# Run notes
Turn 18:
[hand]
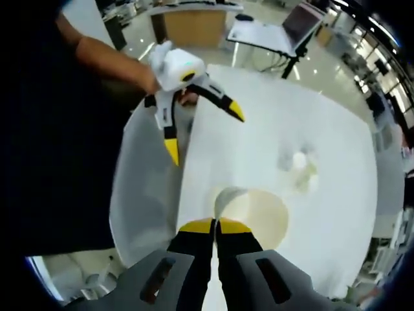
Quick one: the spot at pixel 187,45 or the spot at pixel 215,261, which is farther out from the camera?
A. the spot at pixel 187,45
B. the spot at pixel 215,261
A
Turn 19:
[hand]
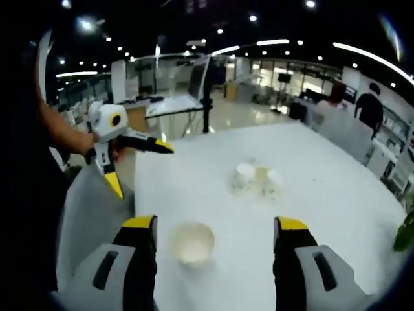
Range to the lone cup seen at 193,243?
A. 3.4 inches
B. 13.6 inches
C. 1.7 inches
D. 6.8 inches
D
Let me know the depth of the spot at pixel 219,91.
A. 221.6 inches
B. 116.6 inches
A
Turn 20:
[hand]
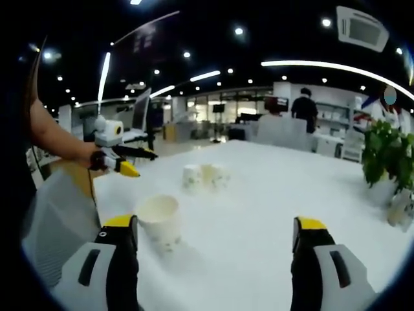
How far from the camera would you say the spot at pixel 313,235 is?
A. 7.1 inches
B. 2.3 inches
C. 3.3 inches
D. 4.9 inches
B
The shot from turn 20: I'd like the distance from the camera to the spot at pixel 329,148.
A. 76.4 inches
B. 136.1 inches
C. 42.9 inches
A
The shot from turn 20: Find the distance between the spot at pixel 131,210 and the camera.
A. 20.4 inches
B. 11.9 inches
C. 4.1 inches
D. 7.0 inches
B
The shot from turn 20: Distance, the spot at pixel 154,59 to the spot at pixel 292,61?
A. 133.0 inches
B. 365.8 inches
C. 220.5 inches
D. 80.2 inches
A
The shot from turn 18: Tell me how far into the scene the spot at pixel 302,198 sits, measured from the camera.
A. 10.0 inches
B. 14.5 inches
B
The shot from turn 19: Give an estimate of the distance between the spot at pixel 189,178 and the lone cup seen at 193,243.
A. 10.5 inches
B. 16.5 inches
A
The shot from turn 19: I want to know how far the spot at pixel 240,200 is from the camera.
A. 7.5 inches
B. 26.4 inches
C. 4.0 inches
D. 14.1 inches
D
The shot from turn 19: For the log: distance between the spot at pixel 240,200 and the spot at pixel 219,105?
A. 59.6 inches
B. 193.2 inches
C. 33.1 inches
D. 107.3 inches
B
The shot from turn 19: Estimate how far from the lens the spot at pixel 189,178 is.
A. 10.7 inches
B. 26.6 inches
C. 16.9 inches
C
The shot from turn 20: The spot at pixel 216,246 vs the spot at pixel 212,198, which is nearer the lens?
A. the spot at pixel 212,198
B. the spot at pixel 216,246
B
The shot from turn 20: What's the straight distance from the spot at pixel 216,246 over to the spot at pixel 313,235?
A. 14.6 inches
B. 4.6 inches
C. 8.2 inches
C
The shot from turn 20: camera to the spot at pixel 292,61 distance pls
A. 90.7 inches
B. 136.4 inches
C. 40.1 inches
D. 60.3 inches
A
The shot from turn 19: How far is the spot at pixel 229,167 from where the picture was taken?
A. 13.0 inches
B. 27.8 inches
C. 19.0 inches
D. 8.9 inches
C
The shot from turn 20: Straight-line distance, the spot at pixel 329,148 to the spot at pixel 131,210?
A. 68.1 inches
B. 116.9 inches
B
